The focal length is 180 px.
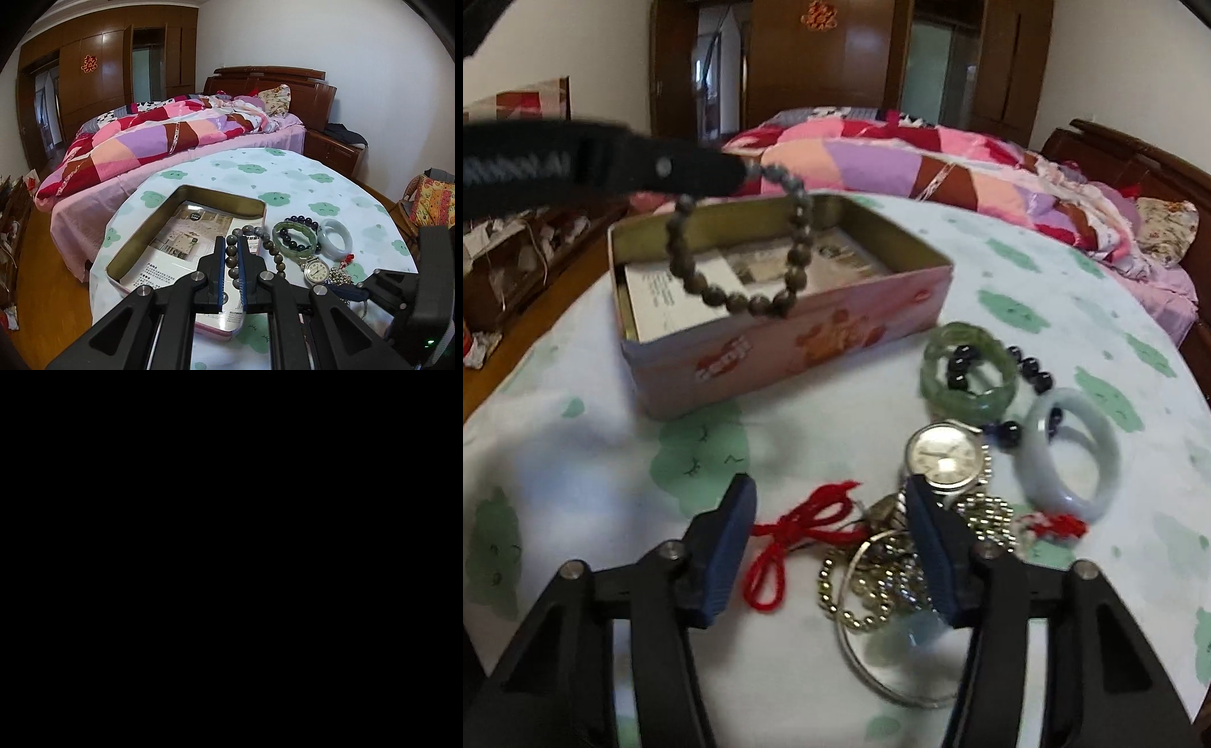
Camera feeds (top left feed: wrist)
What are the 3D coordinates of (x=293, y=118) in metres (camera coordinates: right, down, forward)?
(0.598, -0.720, 1.440)

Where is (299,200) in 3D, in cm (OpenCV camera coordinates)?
(14.3, 0.8, 33.7)

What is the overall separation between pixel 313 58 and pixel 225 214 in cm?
195.1

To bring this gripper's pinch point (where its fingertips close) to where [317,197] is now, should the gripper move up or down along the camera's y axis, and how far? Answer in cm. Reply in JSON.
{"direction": "up", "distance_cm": 3.2}

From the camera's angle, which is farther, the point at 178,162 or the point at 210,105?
the point at 210,105

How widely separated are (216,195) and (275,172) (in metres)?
0.20

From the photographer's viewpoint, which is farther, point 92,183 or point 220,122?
point 220,122

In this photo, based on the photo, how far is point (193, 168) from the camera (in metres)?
0.42

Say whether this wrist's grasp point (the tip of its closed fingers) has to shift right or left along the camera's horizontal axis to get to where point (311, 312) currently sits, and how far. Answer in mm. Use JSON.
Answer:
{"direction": "right", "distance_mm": 36}

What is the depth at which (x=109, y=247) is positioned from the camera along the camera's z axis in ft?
0.70

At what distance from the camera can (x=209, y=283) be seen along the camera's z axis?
0.249 ft

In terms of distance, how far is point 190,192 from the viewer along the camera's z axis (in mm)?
296

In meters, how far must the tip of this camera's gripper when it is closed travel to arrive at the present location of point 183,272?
0.11

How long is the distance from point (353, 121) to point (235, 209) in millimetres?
1699

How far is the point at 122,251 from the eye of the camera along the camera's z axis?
0.17m

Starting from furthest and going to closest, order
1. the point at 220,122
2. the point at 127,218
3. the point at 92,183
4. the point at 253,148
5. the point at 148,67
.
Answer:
the point at 148,67
the point at 220,122
the point at 92,183
the point at 253,148
the point at 127,218

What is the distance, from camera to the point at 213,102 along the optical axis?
4.780 feet

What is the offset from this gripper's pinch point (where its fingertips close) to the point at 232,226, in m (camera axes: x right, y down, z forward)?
(0.005, 0.013, 0.144)

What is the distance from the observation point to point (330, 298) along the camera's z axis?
2.22 inches

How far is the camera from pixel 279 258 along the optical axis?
13.6cm

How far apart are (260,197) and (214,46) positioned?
315.0cm

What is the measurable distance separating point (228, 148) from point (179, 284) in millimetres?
967

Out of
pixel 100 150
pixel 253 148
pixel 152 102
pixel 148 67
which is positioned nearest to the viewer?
pixel 253 148

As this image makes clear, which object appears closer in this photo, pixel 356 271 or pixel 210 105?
pixel 356 271

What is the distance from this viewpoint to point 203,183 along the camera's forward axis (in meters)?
0.37

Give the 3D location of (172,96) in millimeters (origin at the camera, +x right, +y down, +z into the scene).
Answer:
(-1056, -1858, 2767)

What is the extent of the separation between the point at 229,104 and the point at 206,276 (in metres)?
1.56
